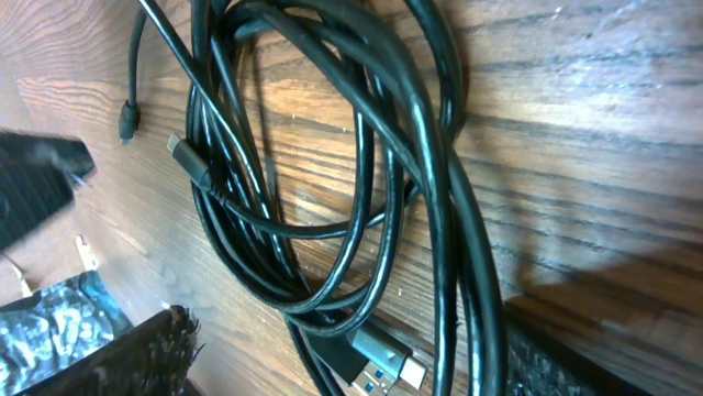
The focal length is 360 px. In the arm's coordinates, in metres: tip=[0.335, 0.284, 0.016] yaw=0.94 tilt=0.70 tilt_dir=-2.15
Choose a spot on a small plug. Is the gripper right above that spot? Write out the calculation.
Small plug: pixel (130, 110)
Going straight down, the gripper lands at: (378, 299)
Gap right in the image ≈ -0.199 m
Gap up in the image ≈ 0.023 m
Image right, in the arm's axes = (cos(yaw), sin(yaw)) = (cos(0.94), sin(0.94)) = (0.590, 0.808)
Image up, in the arm's axes = (-sin(yaw), cos(yaw)) = (-0.808, 0.590)
Move = gap right × image right + gap up × image up = -0.199 × (0.590, 0.808) + 0.023 × (-0.808, 0.590) = (-0.136, -0.147) m
Target = tip + move = (0.335, 0.284) + (-0.136, -0.147) = (0.199, 0.137) m
Distance to move = √((-0.136)² + (-0.147)²) = 0.200 m
Lined up (within 0.02 m)? 0.200 ≥ 0.02, so no
